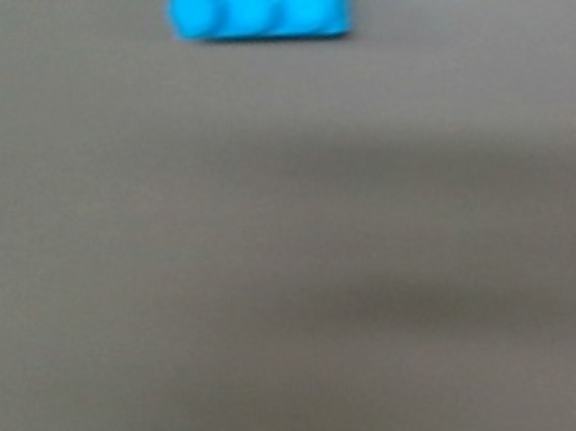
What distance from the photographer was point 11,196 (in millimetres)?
560

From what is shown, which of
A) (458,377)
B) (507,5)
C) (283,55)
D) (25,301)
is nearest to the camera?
(507,5)

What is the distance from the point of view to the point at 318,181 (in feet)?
1.69

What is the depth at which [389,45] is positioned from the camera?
484 millimetres

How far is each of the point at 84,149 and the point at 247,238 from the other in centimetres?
11.8

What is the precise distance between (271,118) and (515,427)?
0.27 m

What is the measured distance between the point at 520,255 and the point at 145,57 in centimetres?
26.9

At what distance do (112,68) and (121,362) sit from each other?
0.20 meters

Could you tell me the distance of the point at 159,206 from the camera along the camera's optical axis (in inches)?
21.30

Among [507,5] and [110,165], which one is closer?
[507,5]

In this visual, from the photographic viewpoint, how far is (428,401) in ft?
1.77

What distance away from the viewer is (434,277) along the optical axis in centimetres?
51.7

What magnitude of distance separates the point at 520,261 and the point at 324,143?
0.488 feet

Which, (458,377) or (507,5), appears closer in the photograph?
(507,5)

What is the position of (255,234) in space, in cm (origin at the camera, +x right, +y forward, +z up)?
(-2.0, 53.3, -1.3)

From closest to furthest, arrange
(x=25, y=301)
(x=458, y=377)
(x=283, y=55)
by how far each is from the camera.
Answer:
(x=283, y=55), (x=458, y=377), (x=25, y=301)

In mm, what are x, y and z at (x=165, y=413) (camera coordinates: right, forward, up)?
(-84, 582, -141)

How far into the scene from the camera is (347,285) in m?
0.53

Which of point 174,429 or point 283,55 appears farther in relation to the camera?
point 174,429

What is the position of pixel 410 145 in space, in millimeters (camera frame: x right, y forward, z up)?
(78, 497, 45)

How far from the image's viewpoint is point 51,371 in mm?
590

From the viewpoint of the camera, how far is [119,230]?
0.55m

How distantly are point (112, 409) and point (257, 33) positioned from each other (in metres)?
0.29
